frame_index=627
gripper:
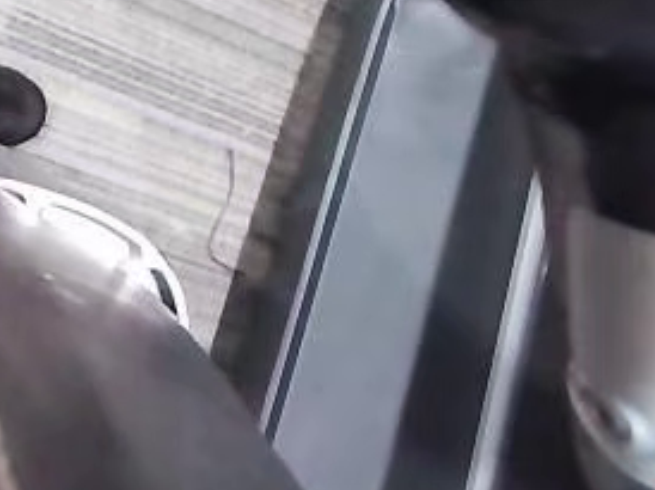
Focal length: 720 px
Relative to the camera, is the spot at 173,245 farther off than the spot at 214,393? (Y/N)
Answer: Y.
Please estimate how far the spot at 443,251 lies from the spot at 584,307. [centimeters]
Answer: Around 50.1 cm.
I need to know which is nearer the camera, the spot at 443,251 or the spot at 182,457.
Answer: The spot at 182,457.
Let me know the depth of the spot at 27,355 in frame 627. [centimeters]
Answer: Around 11.0 cm.
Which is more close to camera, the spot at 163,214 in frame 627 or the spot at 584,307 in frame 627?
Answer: The spot at 584,307 in frame 627.
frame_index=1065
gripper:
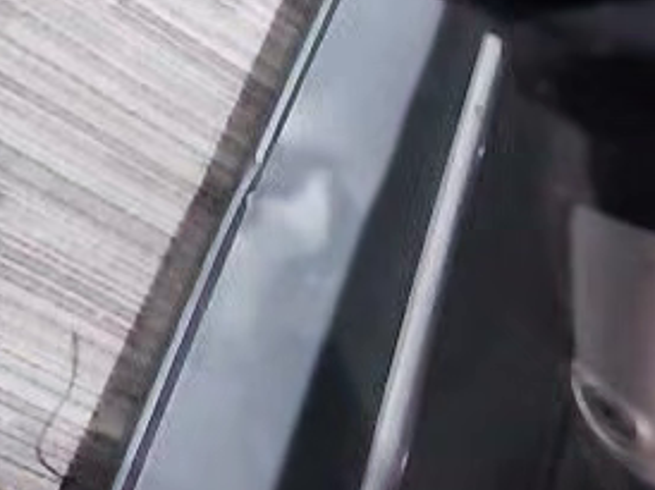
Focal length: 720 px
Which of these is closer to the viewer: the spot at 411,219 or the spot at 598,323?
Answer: The spot at 598,323.
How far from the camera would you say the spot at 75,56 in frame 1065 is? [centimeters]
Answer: Around 60.7 cm.
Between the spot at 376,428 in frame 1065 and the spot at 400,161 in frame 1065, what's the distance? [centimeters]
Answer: Around 20.6 cm.
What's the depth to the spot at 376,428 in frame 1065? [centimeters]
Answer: Around 57.7 cm.
